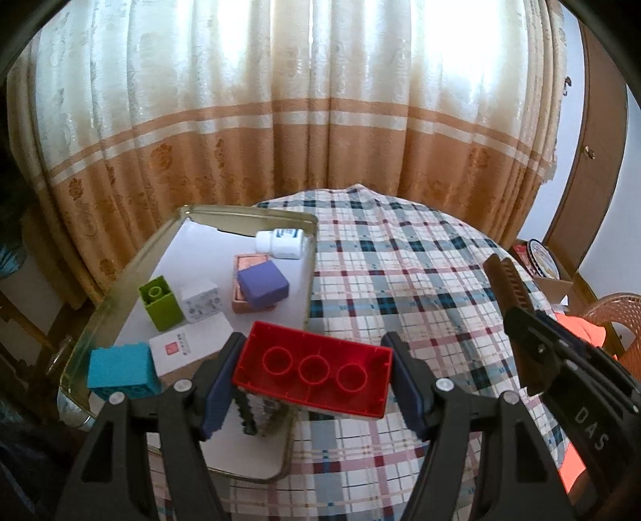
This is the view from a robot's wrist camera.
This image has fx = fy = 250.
The scene depth at the spot at pixel (x=217, y=332) is 18.9 cm.
The scene depth at the spot at pixel (x=178, y=184) is 60.7 cm.
The scene depth at the spot at pixel (x=225, y=191) is 58.7 cm.
The scene depth at the spot at pixel (x=445, y=368) is 20.5 cm.
The scene depth at the spot at pixel (x=484, y=131) is 54.5 cm.
The scene depth at the spot at pixel (x=249, y=77) is 42.0 cm.
The distance between the camera and the spot at pixel (x=401, y=334) comes out to 23.8 cm.
The spot at pixel (x=484, y=131) lies at a distance from the spot at pixel (x=178, y=184) of about 96.8 cm.
